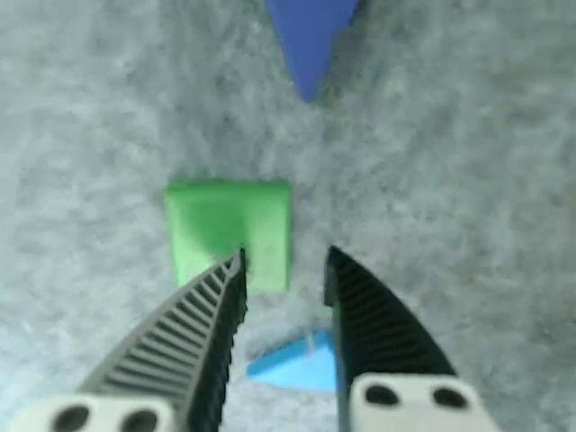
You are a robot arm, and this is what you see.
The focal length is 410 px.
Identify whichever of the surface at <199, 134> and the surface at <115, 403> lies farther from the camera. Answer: the surface at <199, 134>
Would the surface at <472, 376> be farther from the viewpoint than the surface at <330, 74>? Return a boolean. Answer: true
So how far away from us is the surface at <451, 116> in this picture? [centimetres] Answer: approximately 11.0 cm
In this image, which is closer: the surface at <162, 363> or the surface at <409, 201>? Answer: the surface at <162, 363>
